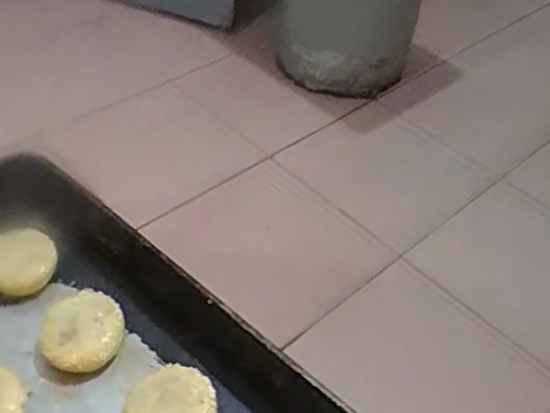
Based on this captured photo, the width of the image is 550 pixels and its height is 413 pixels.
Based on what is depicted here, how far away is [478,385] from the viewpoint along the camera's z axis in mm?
1543

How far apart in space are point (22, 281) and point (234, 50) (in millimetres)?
1647

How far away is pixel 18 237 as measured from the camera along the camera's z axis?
19.71 inches

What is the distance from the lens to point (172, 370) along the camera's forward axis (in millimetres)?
432

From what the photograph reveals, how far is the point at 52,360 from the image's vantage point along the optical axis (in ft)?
1.454

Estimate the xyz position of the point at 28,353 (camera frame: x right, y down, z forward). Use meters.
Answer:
(-0.180, 0.107, 0.454)

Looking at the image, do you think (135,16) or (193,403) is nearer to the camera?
(193,403)

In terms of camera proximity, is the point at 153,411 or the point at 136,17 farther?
the point at 136,17

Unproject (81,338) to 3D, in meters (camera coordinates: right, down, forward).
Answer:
(-0.138, 0.094, 0.446)

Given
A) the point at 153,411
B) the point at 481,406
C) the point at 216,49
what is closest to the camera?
the point at 153,411

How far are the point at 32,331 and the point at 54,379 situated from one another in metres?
0.047

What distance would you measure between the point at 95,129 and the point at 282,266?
2.436 feet

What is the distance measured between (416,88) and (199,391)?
170.3 cm

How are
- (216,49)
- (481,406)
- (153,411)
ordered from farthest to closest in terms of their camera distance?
(216,49)
(481,406)
(153,411)

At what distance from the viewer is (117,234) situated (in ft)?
1.659

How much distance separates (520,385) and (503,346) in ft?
0.311

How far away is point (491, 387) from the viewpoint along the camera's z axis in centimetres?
154.3

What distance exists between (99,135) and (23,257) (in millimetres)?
1551

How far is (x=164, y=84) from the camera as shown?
188.5 centimetres

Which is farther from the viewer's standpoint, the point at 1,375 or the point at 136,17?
the point at 136,17

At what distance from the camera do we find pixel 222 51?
2054 millimetres

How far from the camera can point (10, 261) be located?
0.488 meters

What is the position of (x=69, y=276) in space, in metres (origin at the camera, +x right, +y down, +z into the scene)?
(-0.167, 0.057, 0.509)
